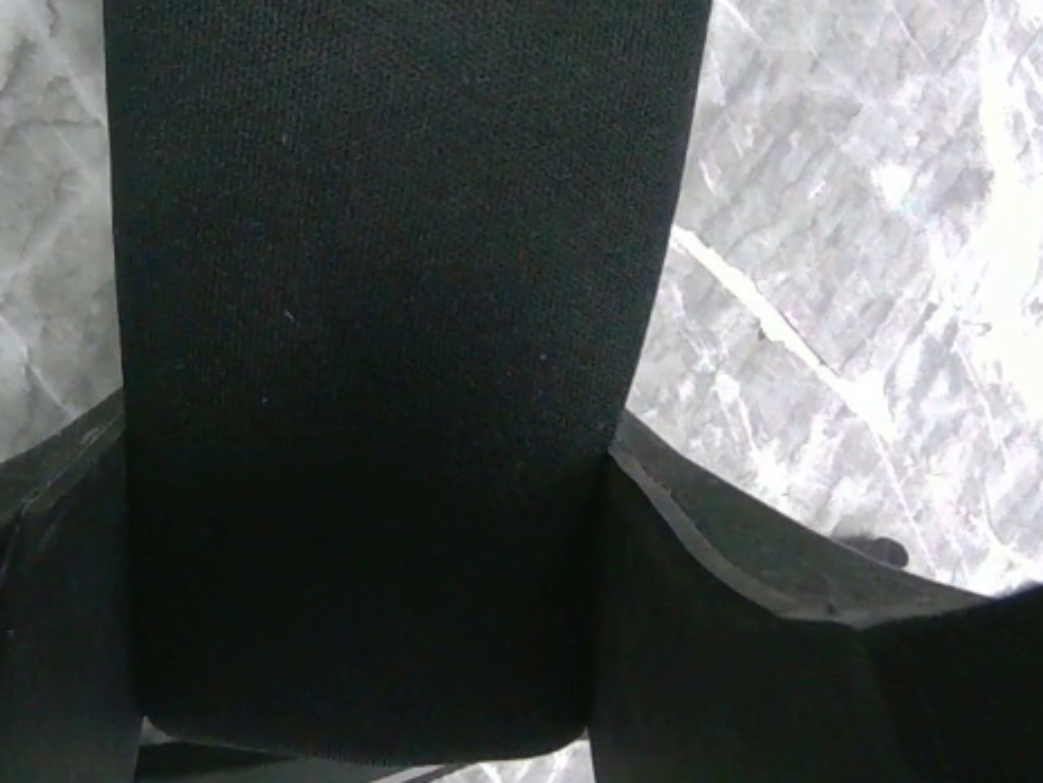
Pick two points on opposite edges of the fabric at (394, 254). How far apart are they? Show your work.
Physical size ≈ 6.1 cm
Endpoints: (117, 254), (662, 254)
Apparent size = 662 − 117 = 545 px
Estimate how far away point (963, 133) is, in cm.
20.1
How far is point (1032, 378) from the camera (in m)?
0.23
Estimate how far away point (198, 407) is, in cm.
11.2
